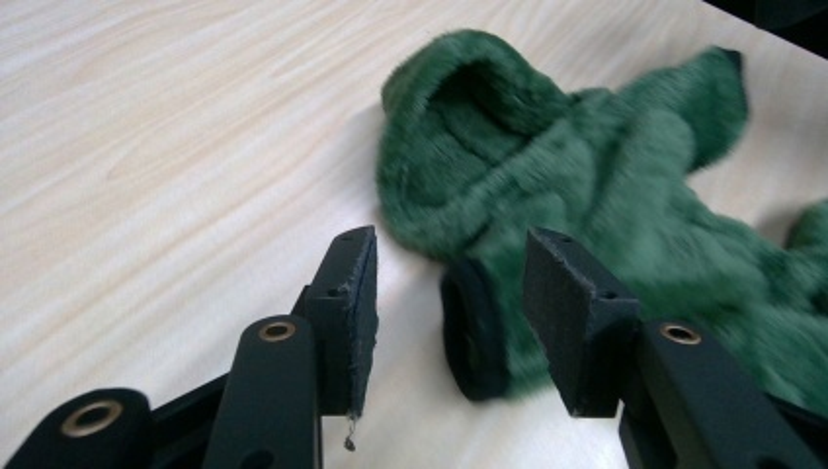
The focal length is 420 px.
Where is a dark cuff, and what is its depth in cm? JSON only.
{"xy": [475, 327], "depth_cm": 14.6}
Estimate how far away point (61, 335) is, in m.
0.156
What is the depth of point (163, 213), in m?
0.187
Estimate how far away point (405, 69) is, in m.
0.186
